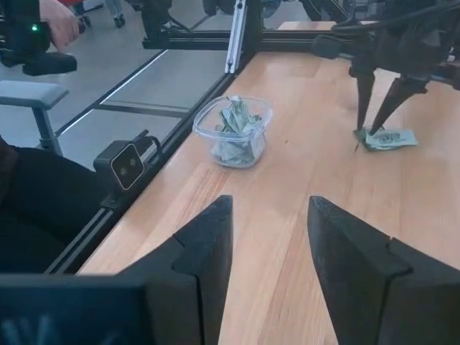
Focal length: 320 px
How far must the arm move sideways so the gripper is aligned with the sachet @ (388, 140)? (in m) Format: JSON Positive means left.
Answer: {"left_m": -0.174}
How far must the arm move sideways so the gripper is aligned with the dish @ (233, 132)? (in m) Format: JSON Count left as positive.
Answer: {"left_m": 0.017}
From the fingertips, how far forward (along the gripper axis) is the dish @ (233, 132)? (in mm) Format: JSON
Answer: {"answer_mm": 273}
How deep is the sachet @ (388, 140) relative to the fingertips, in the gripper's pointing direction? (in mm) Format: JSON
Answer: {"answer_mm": 290}
